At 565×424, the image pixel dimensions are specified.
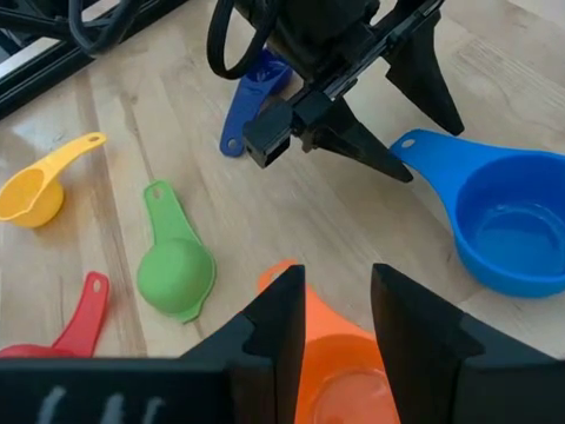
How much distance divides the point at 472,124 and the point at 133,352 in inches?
12.31

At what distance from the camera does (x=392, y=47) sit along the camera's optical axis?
0.810 ft

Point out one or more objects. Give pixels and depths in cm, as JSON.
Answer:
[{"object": "orange cup", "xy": [326, 365], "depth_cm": 22.4}]

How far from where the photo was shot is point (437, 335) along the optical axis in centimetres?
6.4

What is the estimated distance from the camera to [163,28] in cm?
53.7

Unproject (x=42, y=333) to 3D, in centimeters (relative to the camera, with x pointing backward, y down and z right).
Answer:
(-33.5, 10.5, -20.6)

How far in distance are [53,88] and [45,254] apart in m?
0.299

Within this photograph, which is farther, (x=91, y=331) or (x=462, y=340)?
(x=91, y=331)

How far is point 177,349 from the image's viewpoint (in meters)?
0.281

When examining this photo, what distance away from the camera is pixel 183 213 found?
13.33 inches

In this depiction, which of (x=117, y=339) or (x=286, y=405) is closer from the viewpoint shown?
(x=286, y=405)

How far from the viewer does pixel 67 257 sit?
0.372 metres

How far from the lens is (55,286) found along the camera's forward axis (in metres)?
0.358

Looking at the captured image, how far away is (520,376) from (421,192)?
245mm

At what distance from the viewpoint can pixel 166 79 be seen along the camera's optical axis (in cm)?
46.8

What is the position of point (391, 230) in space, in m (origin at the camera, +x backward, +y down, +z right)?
(-0.268, 0.013, 0.078)

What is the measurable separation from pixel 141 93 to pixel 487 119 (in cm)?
38.6

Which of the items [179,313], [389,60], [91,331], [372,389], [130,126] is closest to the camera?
[372,389]
